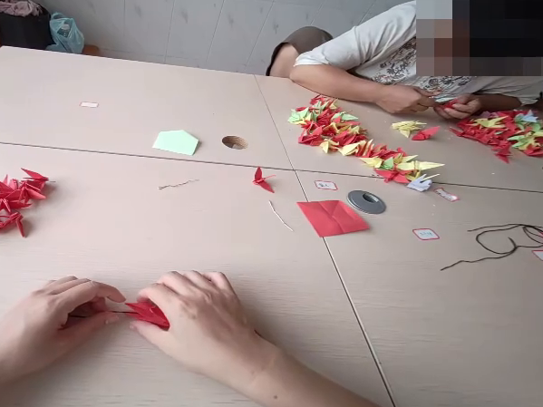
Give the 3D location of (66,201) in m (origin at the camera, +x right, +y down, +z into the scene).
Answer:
(-0.282, -0.002, 0.338)

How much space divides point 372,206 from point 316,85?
0.545 meters

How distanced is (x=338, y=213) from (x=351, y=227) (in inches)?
1.31

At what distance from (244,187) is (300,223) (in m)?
0.112

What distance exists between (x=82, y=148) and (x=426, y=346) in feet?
1.819

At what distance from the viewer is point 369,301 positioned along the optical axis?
431 mm

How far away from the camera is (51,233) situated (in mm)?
298

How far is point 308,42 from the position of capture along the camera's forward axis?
2.867 feet

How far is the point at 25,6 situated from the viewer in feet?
3.009

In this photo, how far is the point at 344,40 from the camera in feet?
2.775

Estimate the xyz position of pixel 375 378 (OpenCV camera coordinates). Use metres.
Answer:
(0.096, 0.237, 0.362)

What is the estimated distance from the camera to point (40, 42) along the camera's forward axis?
3.441 ft

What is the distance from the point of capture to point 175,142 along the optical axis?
0.499 meters

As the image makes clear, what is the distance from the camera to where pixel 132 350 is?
0.262 m

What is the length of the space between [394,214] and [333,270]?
0.210 meters

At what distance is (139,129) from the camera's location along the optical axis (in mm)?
500

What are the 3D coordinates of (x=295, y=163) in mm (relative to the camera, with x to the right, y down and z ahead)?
(39, -103, 600)

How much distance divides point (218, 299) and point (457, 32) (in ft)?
2.752
